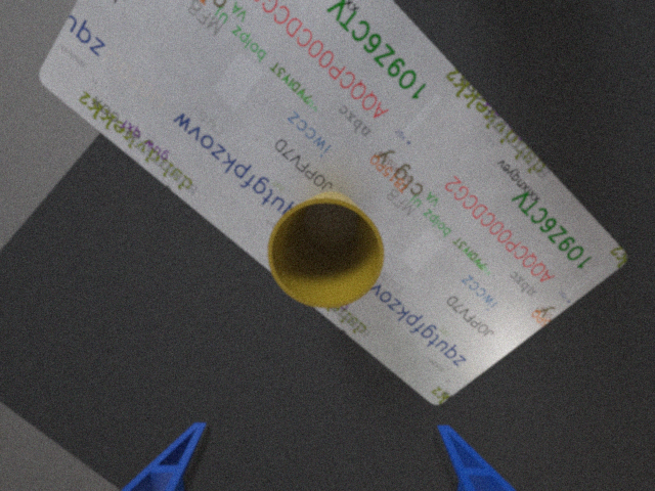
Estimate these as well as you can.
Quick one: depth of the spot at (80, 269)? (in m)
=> The spot at (80, 269) sits about 0.352m away.
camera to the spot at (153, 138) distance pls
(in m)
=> It's roughly 0.307m from the lens.
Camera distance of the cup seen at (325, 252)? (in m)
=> Looks like 0.318m.
